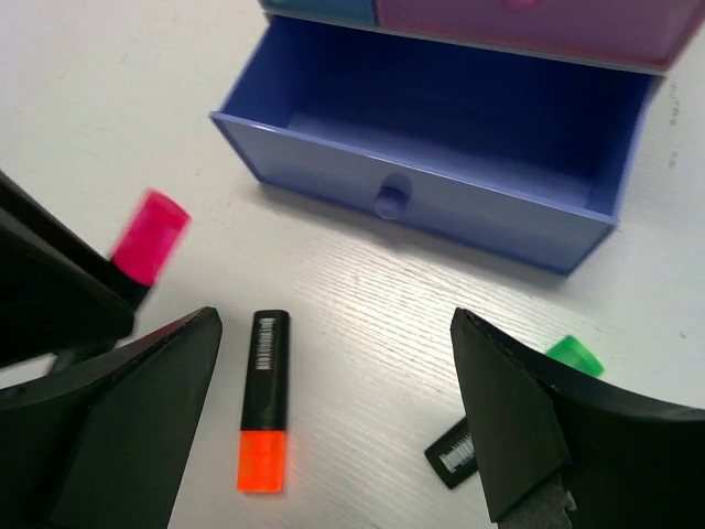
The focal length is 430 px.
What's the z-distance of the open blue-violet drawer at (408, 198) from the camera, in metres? 0.251
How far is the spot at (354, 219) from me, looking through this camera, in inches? 11.8
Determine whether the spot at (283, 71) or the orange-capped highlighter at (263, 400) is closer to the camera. orange-capped highlighter at (263, 400)
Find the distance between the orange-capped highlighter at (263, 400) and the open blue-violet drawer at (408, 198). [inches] 5.7
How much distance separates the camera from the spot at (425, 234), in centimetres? 28.5
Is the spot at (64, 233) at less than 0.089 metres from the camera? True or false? False.
